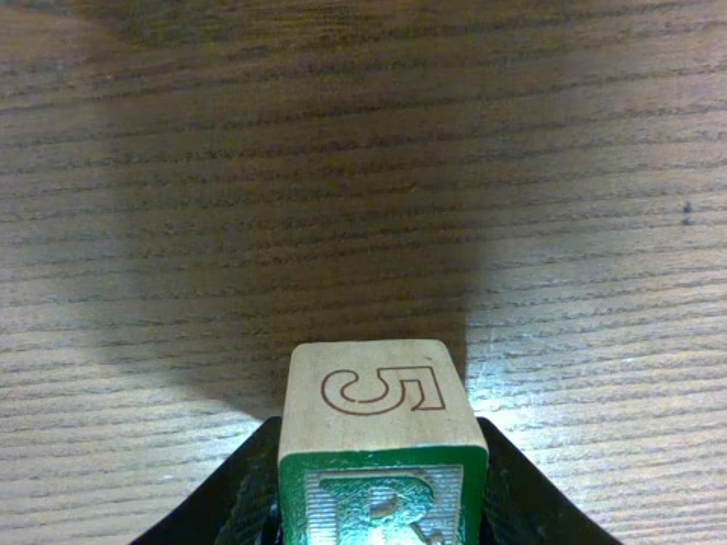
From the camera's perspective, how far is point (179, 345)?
9.4cm

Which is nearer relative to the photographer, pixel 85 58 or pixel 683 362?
pixel 85 58

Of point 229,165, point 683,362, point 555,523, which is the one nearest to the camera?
point 555,523

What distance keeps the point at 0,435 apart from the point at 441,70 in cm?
10.9

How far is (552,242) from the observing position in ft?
0.296

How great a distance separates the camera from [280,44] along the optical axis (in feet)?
0.248

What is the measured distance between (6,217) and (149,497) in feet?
0.211

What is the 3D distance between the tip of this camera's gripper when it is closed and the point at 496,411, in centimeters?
2.9

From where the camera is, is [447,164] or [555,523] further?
[447,164]

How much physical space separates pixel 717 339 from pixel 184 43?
0.379ft

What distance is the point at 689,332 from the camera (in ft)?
0.327

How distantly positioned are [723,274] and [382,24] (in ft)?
0.265

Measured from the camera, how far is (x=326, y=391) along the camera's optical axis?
82 millimetres

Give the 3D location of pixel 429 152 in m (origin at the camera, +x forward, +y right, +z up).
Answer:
(0.083, 0.011, 0.020)

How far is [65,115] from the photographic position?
77mm

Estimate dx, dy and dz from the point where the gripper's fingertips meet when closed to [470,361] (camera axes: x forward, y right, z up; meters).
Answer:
(0.004, 0.021, 0.016)

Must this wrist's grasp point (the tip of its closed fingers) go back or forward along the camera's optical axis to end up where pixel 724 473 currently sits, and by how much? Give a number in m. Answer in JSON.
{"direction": "forward", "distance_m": 0.020}

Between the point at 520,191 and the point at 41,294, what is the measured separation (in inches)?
3.42

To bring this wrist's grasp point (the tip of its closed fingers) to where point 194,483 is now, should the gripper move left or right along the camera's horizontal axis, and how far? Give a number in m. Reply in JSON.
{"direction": "left", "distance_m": 0.037}

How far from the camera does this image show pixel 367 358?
0.090 meters

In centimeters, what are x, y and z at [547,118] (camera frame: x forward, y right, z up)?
(8.2, 3.1, 2.6)

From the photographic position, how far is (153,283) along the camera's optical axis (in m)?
0.089

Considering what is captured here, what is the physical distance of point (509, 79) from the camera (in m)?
0.079

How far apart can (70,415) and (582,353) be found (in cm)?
10.4

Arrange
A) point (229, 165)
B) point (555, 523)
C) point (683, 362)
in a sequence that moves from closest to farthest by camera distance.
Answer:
point (555, 523) → point (229, 165) → point (683, 362)

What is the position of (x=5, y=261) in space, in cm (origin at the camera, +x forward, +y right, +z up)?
(8.5, -6.2, 0.2)

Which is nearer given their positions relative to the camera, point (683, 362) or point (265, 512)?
point (265, 512)
